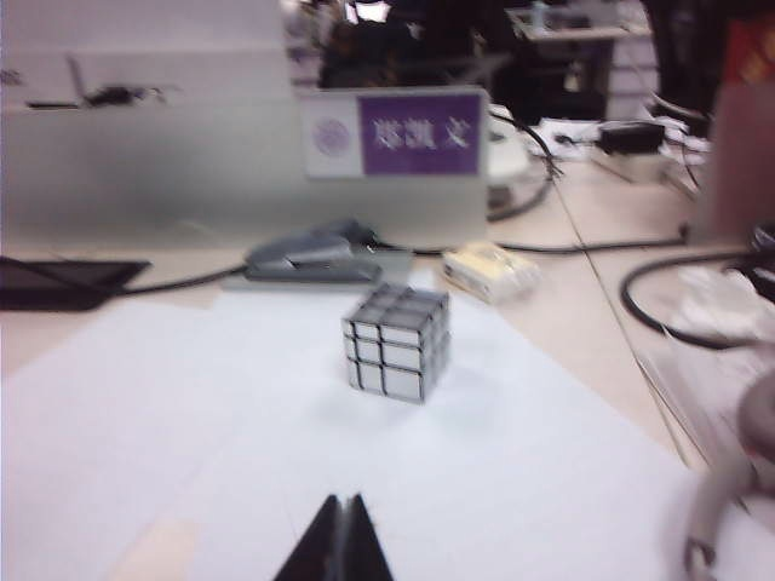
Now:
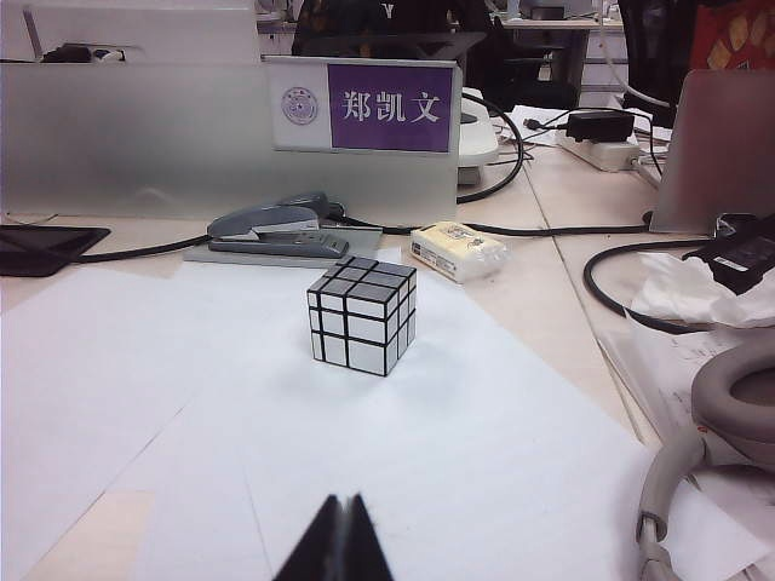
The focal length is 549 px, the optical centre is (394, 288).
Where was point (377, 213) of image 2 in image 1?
[408, 234]
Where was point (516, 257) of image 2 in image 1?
[549, 276]
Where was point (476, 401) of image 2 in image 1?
[514, 426]
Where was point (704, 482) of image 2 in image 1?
[753, 506]
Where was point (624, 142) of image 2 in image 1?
[656, 153]
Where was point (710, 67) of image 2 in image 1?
[744, 78]
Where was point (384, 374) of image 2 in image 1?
[421, 401]
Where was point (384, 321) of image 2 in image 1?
[418, 348]
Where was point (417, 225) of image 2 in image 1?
[448, 246]
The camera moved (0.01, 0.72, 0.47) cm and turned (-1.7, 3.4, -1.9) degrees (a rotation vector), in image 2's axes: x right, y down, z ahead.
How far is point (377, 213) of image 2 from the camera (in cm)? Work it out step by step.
Match in image 1: (408, 234)
Lens distortion: small
With the camera's turn undone = (408, 234) rotated by (1.7, -3.4, 1.9) degrees = (377, 217)
Disparity in y = 217 − 213 = 4 px, too small to triangulate
Estimated depth ≈ 60.2 cm
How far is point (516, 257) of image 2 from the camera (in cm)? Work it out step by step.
Match in image 1: (549, 276)
Lens distortion: small
With the camera's turn undone = (549, 276) rotated by (1.7, -3.4, 1.9) degrees = (515, 265)
Disparity in y = 265 − 257 = 8 px, too small to triangulate
Estimated depth ≈ 54.0 cm
